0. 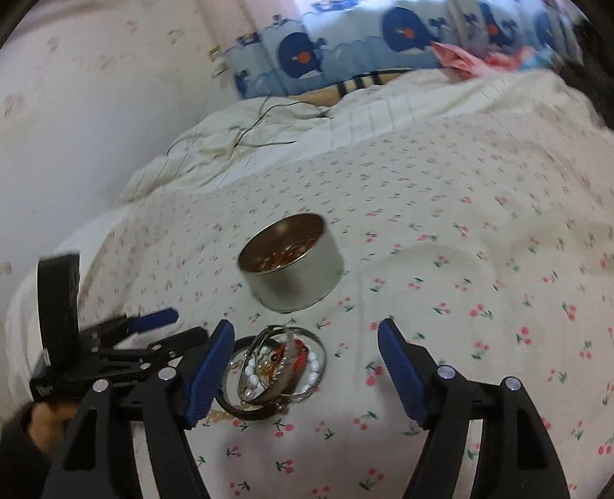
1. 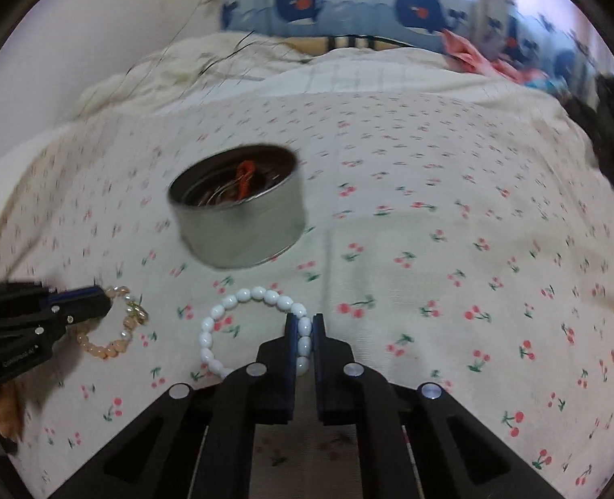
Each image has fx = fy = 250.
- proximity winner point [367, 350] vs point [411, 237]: point [367, 350]
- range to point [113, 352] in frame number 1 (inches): 5
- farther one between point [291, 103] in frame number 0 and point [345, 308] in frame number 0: point [291, 103] in frame number 0
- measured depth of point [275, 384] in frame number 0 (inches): 6
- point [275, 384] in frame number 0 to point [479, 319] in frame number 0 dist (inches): 6
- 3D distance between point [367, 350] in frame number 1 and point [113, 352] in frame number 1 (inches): 6
